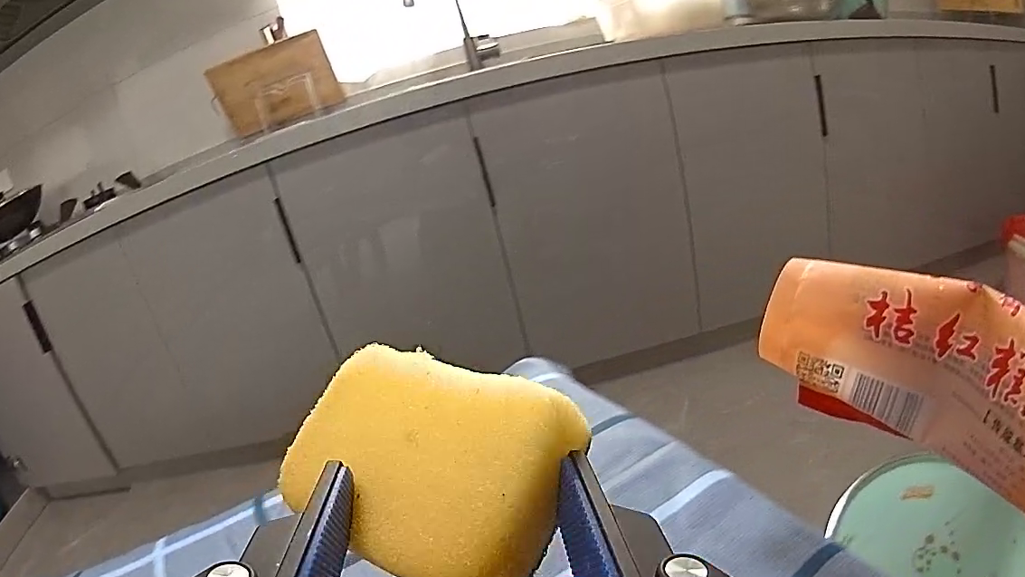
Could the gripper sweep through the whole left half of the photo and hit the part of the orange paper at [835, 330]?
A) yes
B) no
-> B)
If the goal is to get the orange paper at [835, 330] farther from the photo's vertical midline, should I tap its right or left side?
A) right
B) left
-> B)
